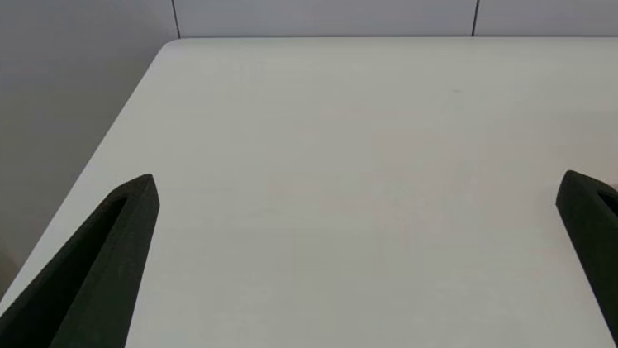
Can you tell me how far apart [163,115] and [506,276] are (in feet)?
1.21

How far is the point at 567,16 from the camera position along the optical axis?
0.69 meters

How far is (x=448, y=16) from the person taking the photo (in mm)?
695

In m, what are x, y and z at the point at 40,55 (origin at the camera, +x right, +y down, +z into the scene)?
(-0.358, -0.156, 0.732)

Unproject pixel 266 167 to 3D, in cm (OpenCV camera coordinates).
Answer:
(-3.8, -0.5, 48.6)

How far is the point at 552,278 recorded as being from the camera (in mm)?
377

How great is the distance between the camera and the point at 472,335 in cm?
34.0

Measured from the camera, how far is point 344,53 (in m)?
0.67

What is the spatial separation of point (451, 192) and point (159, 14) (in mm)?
451

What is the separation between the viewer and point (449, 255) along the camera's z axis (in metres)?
0.40

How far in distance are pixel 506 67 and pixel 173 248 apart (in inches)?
17.90

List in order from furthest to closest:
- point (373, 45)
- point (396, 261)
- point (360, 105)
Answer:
point (373, 45), point (360, 105), point (396, 261)

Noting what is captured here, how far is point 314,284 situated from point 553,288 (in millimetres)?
172

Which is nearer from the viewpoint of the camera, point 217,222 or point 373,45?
point 217,222

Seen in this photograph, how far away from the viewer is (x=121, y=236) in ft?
0.32

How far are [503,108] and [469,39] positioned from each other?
176 mm

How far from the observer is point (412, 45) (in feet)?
2.27

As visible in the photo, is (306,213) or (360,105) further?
(360,105)

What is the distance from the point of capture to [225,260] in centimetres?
39.4

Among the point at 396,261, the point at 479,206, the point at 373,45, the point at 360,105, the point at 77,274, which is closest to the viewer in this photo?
the point at 77,274

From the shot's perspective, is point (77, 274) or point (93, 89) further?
point (93, 89)

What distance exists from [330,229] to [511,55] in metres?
0.39

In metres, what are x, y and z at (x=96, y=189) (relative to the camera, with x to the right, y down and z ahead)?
(-0.181, 0.014, 0.461)
